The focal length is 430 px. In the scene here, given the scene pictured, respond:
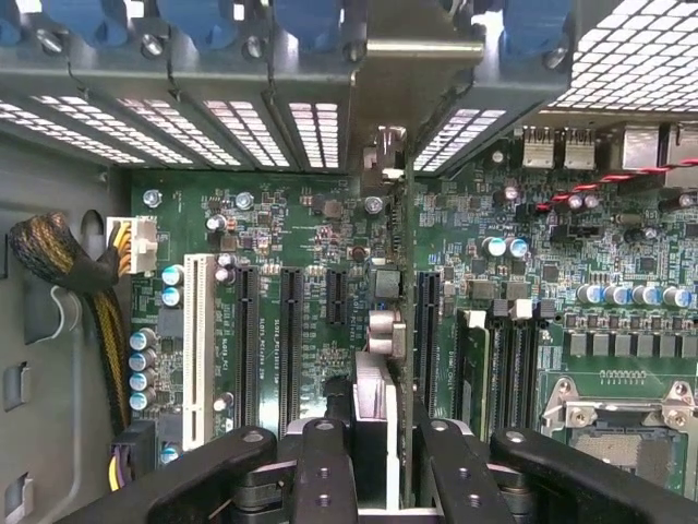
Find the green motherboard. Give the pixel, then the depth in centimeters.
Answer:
(296,234), 19.5 centimeters

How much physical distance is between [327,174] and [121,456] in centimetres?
14.7

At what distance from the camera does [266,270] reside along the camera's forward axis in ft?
0.641

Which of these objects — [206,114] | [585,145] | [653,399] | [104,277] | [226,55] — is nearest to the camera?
[226,55]

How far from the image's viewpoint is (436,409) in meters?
0.199

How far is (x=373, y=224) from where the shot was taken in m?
0.196

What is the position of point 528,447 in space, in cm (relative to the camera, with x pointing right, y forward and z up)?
(4.2, 10.0, -4.2)

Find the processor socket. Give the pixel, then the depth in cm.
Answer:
[622,427], 19.9 cm

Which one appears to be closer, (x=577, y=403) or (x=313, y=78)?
(x=313, y=78)

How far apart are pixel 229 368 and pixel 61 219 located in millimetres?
95

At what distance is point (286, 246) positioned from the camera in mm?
195

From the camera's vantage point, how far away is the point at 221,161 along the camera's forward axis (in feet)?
0.561

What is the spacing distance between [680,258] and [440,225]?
0.114m

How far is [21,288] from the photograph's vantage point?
139 millimetres

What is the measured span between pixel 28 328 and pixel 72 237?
38mm

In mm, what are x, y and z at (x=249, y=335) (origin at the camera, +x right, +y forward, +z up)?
(-45, 194, -31)

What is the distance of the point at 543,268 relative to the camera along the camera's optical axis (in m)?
0.197

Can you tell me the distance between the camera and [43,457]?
15.1cm

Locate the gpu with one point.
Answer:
(376,399)

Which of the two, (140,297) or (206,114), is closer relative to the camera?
(206,114)
